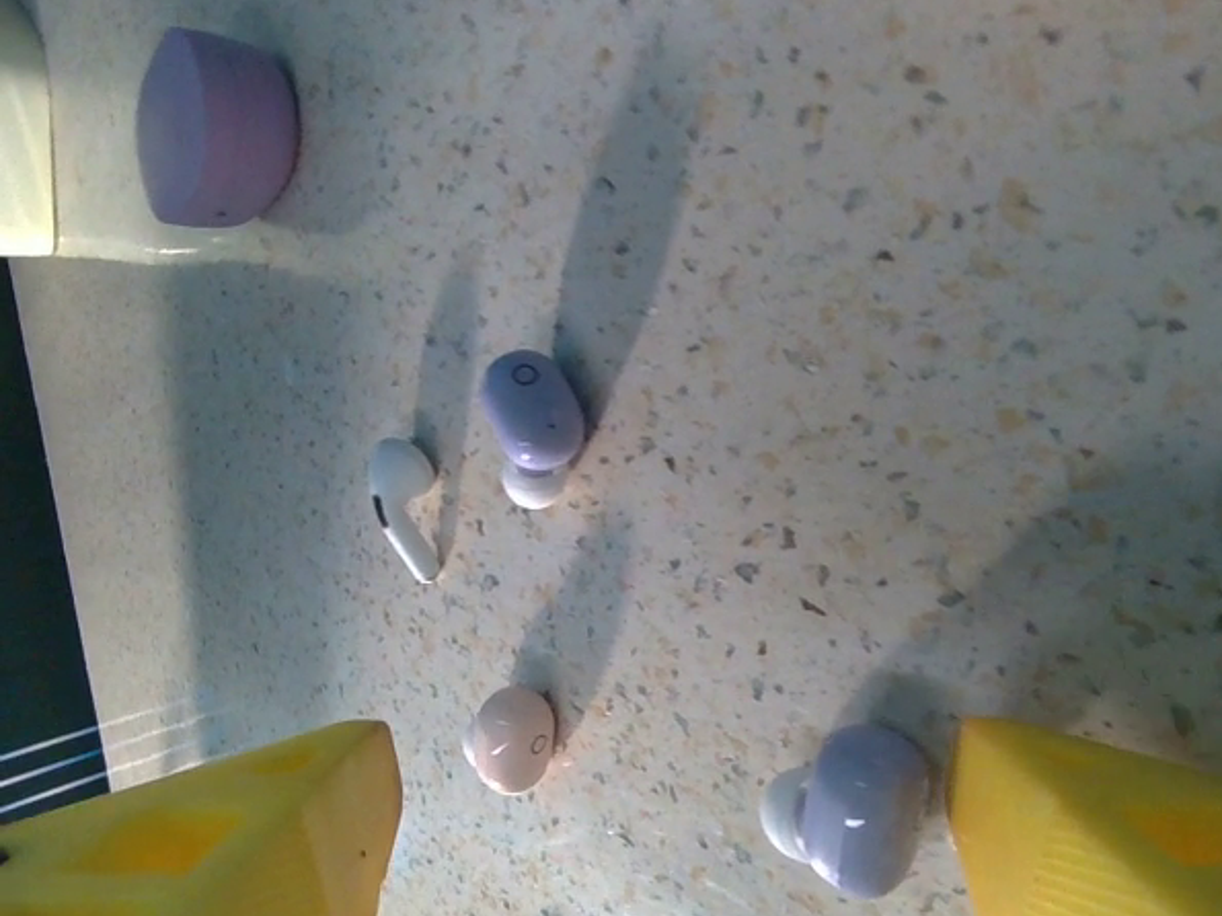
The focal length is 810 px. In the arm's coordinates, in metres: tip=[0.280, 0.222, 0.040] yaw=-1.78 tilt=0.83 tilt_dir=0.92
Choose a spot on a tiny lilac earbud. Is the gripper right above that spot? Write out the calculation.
Tiny lilac earbud: pixel (865, 806)
Spot straight below the gripper: (819, 685)
Gap right in the picture ≈ 0.015 m
Gap up in the picture ≈ -0.007 m
Picture right, in the arm's axes = (cos(yaw), sin(yaw)) = (cos(-1.78), sin(-1.78)) = (-0.208, -0.978)
Picture up, in the arm's axes = (-sin(yaw), cos(yaw)) = (0.978, -0.208)
Move = gap right × picture right + gap up × picture up = 0.015 × (-0.208, -0.978) + (-0.007) × (0.978, -0.208) = (-0.010, -0.013) m
New position = tip + move = (0.280, 0.222) + (-0.010, -0.013) = (0.270, 0.209) m
Distance to move = √((-0.010)² + (-0.013)²) = 0.016 m
Lined up (within 0.02 m)? 0.016 < 0.02, so yes
